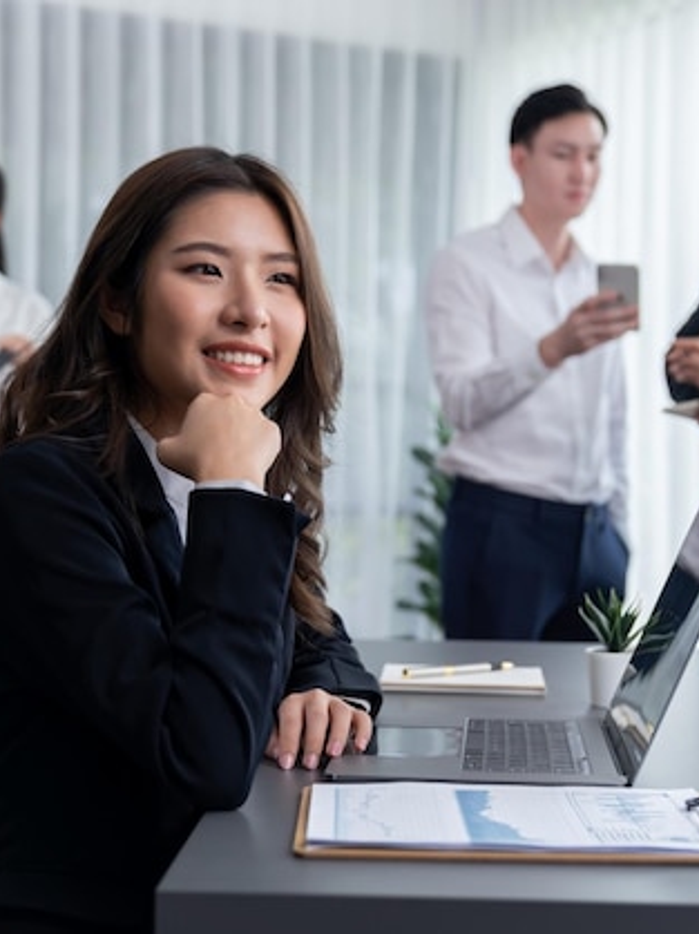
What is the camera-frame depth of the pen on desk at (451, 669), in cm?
210.7
